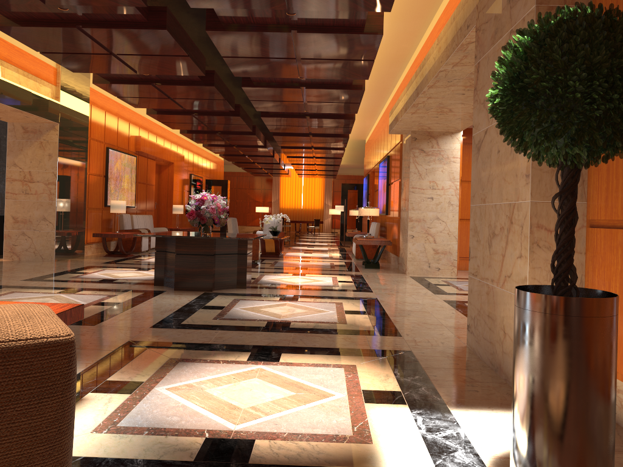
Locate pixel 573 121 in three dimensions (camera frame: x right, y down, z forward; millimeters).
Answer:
(975, -338, 2006)

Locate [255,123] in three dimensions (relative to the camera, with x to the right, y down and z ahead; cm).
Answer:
(-194, -304, 1854)

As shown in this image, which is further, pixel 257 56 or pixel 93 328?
pixel 257 56

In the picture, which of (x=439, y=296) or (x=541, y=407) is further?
(x=439, y=296)

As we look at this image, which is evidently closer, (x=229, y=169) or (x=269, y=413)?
(x=269, y=413)

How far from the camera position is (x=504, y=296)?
3.67 metres

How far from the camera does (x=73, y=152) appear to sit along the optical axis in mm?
11320

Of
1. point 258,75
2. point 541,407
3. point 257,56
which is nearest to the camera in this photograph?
point 541,407

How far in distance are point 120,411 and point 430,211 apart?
8.11 meters

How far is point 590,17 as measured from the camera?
201cm

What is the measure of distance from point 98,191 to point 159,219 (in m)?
5.84

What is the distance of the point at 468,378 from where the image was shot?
3.63 metres

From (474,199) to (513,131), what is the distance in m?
2.24

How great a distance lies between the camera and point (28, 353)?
0.51m

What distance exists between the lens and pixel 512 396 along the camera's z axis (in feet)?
7.48

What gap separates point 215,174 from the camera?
86.6 ft

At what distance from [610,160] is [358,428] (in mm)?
1985

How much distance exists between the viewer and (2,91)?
28.8 ft

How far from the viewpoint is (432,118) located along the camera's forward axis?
8.90 m

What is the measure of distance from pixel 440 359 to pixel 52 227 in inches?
355

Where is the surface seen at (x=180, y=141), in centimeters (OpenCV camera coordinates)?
(-484, -260, 1999)

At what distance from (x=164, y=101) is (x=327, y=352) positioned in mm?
8127

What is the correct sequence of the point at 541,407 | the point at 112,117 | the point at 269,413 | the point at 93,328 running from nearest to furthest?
the point at 541,407, the point at 269,413, the point at 93,328, the point at 112,117
